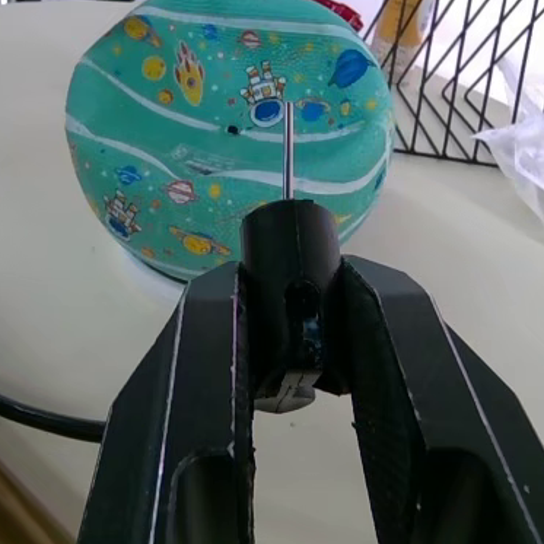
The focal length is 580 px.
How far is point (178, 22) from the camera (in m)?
0.28
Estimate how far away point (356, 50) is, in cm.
26.9
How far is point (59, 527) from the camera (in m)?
0.19
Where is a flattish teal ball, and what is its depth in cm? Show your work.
Pixel: (178, 99)
Opposite edges: (74, 160), (383, 81)
Apparent size = sqrt((383 - 74)**2 + (160 - 81)**2) = 319 px
Physical size ~ 15.3 cm
Depth = focal length * physical size / apparent size = 580 * 15.3 / 319 = 27.8 cm
